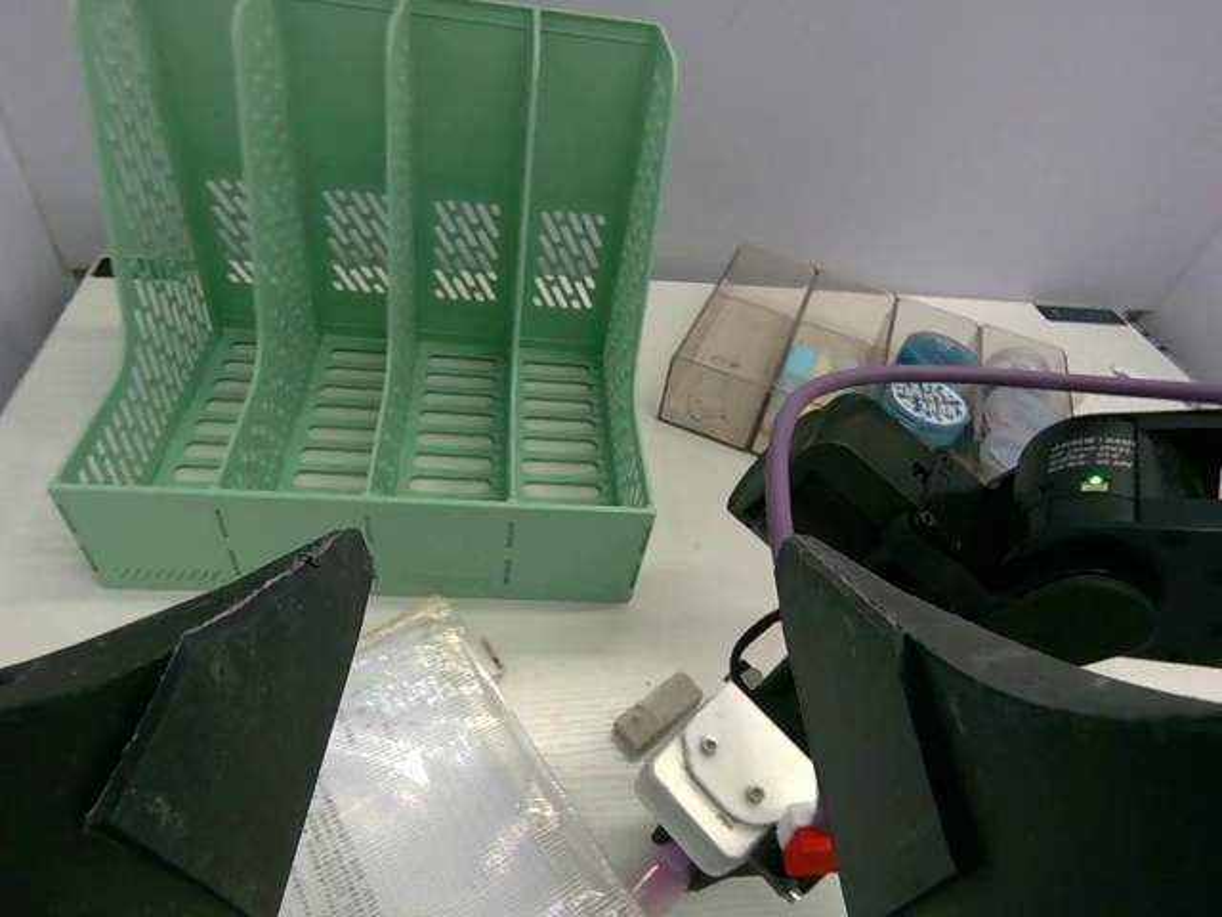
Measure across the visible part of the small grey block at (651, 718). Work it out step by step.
Real size: about 5.8 cm
Opposite edges: (618, 747), (694, 682)
Apparent size = sqrt((694 - 618)^2 + (747 - 682)^2) = 100 px
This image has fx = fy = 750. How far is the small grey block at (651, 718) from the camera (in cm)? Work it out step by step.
Distance from the camera = focal length * real size / apparent size = 750 * 5.8 / 100 = 43.5 cm
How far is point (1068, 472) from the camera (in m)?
0.251
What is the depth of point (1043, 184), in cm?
76.4
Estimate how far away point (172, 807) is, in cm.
8.3
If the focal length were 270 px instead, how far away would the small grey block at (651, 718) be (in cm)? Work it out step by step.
Distance from the camera = focal length * real size / apparent size = 270 * 5.8 / 100 = 15.7 cm
